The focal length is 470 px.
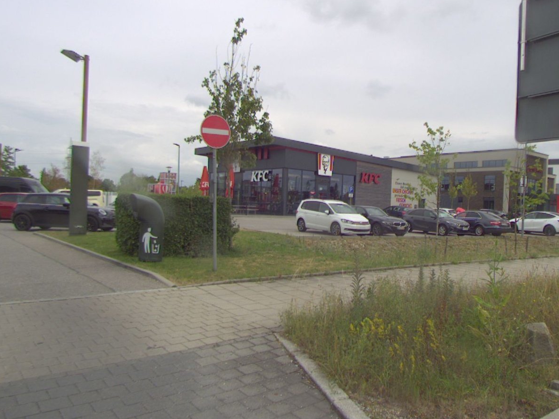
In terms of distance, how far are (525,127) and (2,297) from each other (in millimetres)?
8808

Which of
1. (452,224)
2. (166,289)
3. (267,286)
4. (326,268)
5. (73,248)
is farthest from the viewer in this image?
(452,224)

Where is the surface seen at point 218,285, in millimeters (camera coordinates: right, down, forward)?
(-983, 1190, 7762)

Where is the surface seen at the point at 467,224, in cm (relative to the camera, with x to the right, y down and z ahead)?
(1044, 82, 2513)

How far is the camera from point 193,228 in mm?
11517

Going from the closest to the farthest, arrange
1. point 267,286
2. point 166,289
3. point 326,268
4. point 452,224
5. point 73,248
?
point 166,289 → point 267,286 → point 326,268 → point 73,248 → point 452,224

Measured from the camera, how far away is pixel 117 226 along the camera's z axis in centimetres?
1155

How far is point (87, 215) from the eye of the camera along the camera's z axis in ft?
52.9

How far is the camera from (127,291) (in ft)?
23.5

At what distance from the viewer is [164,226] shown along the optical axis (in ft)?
33.4

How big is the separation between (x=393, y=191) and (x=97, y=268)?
1709 inches

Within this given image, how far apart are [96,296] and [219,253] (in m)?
5.02

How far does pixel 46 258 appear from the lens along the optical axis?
10.7 metres

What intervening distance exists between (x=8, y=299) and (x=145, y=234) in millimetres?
3646

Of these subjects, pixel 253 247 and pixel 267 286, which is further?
pixel 253 247

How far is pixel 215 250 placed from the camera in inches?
465

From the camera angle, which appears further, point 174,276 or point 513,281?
point 174,276

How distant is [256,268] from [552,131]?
19.5 feet

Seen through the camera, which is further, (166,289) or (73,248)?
(73,248)

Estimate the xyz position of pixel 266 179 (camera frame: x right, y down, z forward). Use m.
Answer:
(-1.10, -2.65, 42.95)

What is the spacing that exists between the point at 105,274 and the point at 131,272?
46 cm

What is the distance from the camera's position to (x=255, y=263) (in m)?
10.0

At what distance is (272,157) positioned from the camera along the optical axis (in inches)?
1671
